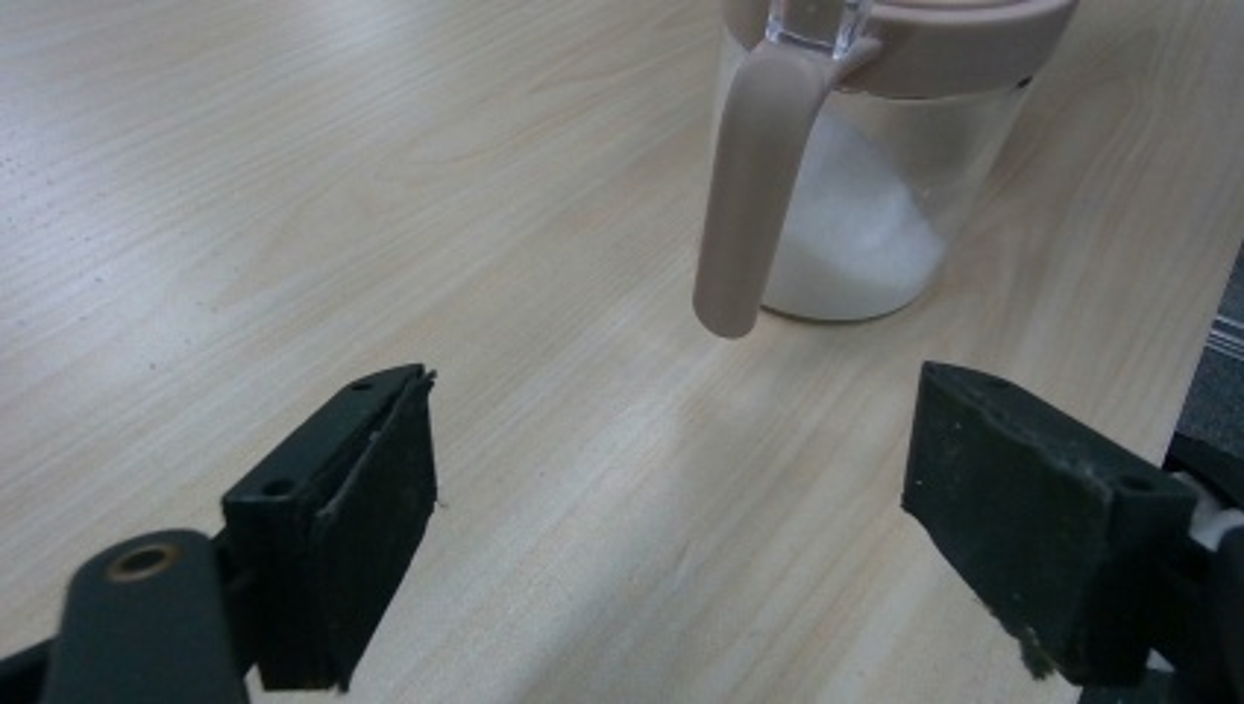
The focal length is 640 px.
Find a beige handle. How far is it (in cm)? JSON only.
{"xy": [787, 77], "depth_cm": 12.1}
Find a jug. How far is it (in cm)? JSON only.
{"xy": [869, 92], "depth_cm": 13.6}
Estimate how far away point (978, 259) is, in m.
0.217
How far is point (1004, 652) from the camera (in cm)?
13.9
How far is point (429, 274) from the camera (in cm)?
21.2
